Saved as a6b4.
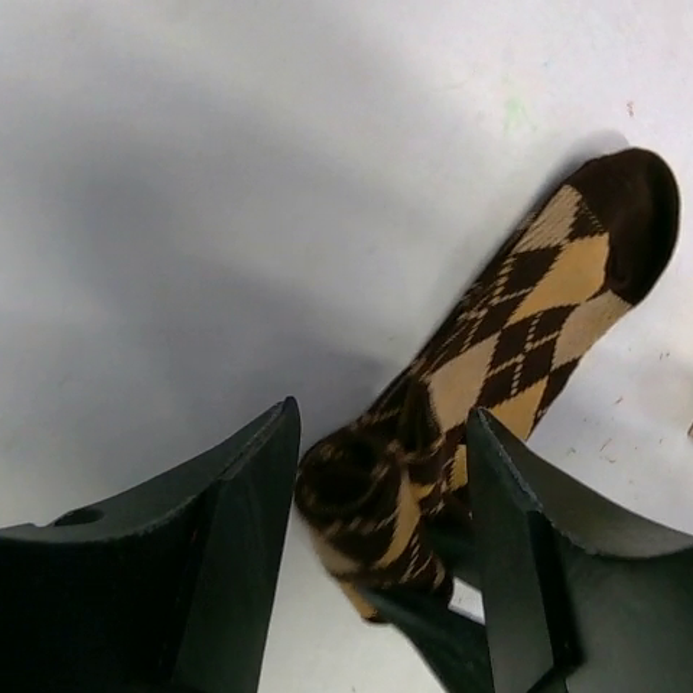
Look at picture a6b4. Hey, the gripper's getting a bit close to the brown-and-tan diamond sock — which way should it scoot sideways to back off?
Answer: left
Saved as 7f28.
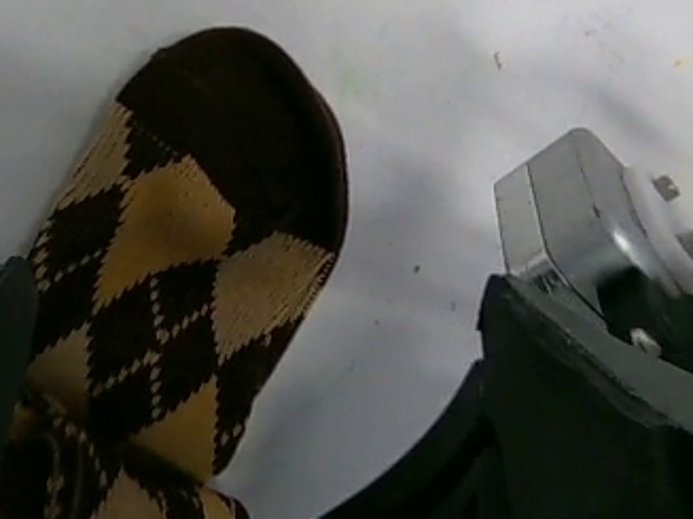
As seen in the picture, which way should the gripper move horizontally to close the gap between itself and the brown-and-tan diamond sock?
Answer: left
